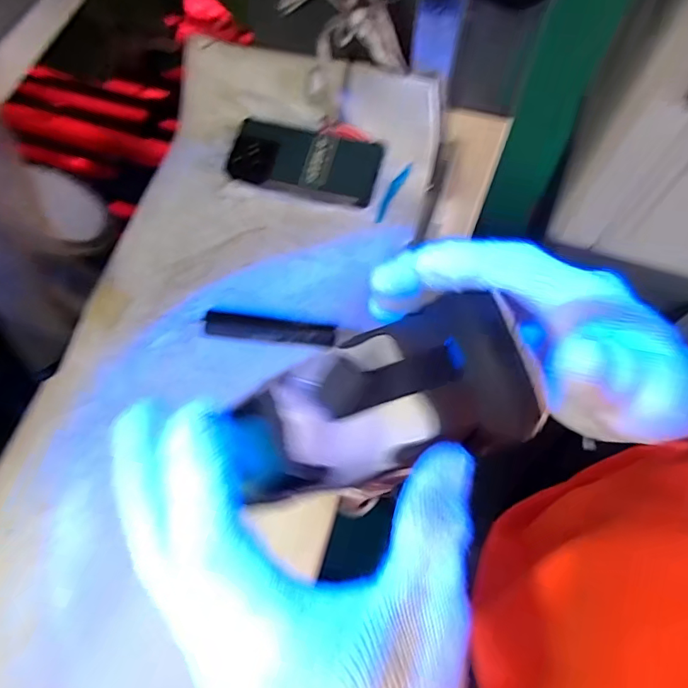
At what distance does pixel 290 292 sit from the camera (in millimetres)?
512

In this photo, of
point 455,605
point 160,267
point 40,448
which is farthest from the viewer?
point 160,267

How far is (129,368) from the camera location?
18.78 inches

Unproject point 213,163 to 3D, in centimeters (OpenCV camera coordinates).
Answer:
(-14.7, -20.2, 56.9)

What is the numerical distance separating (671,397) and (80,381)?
0.461 metres

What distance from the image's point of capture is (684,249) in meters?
0.753

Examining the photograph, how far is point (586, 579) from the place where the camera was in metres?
0.261

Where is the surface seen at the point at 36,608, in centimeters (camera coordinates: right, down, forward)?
(-25.2, 21.7, 39.3)

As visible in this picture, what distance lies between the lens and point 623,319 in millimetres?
238

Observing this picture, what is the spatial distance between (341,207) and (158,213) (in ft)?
0.658

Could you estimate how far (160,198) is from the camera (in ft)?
1.826

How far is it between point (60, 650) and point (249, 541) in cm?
34.2

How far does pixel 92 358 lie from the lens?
47.5 cm

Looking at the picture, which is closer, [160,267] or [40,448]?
[40,448]

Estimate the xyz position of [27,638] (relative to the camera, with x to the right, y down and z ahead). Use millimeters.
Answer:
(-255, 237, 385)

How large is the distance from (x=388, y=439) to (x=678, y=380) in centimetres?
13.1

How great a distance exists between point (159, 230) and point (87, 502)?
28.7 cm

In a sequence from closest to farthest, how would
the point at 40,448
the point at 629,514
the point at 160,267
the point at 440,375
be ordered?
the point at 440,375 < the point at 629,514 < the point at 40,448 < the point at 160,267

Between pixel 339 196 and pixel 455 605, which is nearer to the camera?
pixel 455 605

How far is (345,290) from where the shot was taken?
50.9 cm

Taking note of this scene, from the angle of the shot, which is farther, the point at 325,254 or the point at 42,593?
the point at 325,254

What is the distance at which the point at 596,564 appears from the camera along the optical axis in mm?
256

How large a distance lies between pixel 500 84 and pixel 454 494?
656 mm
